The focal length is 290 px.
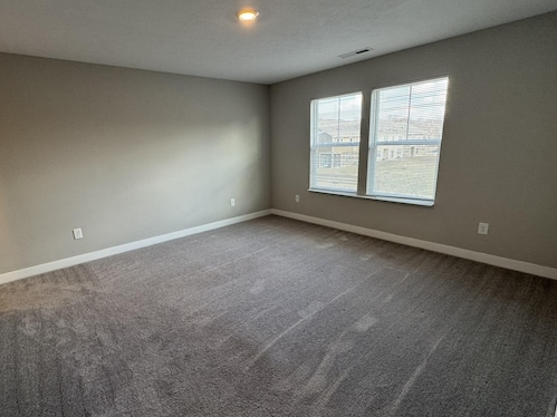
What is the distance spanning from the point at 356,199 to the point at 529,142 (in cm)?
190

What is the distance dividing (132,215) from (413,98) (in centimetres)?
385

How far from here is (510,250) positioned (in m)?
3.14

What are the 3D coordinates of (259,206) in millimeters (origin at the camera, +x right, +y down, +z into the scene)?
(-397, -27, 5375)

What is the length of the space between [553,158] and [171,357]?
3589 millimetres

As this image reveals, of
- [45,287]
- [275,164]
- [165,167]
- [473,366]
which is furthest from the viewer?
[275,164]

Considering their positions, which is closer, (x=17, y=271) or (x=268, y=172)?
(x=17, y=271)

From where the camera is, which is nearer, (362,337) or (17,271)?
(362,337)

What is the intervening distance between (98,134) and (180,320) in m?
2.51

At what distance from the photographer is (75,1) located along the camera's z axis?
179 cm

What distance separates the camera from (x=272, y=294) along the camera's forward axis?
103 inches

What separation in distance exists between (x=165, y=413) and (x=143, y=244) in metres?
2.79

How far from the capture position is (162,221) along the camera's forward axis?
4.01 m

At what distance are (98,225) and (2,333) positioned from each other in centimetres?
160

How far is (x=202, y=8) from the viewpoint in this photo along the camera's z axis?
2.05m

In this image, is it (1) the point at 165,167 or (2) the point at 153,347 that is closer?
(2) the point at 153,347

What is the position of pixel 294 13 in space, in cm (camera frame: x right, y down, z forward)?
(10, -153, 227)

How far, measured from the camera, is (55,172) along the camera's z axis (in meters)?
3.01

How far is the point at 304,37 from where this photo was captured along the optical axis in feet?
9.23

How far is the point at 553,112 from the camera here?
2756 millimetres

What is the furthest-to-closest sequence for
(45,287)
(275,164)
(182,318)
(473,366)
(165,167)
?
(275,164) → (165,167) → (45,287) → (182,318) → (473,366)

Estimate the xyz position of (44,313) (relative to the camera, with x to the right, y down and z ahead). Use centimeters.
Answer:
(-205, 92, 227)

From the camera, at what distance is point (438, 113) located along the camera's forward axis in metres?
3.41
